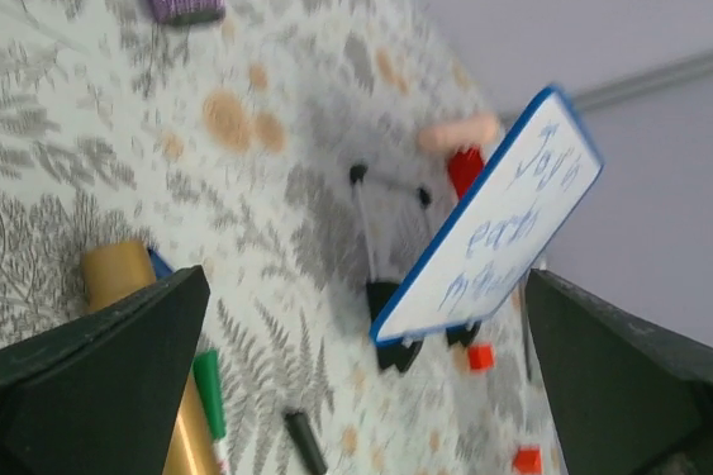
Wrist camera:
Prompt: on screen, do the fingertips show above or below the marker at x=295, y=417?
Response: Above.

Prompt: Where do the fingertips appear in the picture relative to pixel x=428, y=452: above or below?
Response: Above.

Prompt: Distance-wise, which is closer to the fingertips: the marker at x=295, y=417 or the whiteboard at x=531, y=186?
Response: The marker.

